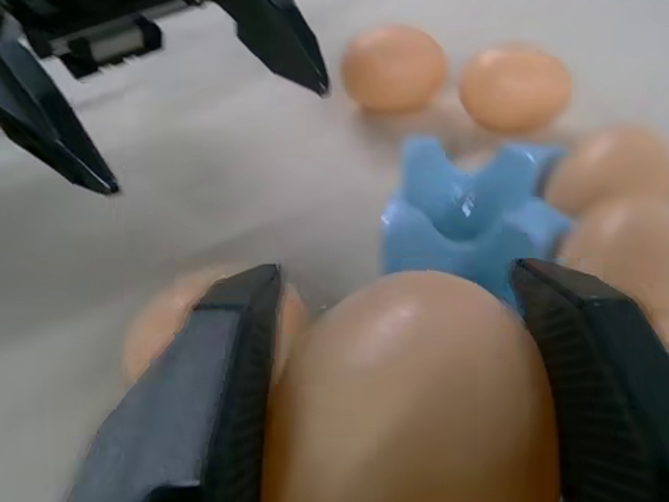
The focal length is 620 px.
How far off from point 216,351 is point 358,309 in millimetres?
25

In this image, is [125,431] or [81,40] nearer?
[125,431]

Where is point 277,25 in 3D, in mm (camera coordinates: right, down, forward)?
(-19, -78, 213)

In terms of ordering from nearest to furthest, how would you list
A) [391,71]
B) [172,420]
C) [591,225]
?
1. [172,420]
2. [591,225]
3. [391,71]

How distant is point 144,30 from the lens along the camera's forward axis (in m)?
0.221

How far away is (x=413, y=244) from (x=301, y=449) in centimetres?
12.0

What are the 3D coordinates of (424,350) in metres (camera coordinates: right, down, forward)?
(0.011, 0.012, 0.078)

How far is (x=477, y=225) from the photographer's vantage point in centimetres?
21.4

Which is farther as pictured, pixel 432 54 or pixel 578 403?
pixel 432 54

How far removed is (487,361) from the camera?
0.257 ft

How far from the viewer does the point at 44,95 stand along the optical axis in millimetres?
169

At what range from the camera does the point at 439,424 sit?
0.073m

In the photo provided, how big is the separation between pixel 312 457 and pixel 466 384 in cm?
2.0

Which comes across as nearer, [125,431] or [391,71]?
[125,431]

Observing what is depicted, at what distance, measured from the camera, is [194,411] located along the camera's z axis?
2.45 inches

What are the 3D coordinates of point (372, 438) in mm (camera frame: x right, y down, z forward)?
(4, 21, 72)

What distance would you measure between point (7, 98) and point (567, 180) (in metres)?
0.174

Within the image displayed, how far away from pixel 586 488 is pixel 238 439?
0.128 ft

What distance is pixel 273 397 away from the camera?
8.3 cm

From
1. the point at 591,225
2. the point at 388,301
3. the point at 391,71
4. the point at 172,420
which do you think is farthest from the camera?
the point at 391,71

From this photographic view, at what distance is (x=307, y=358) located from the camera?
84mm

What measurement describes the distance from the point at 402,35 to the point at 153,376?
24.8cm

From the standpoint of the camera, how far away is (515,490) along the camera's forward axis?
0.240 ft
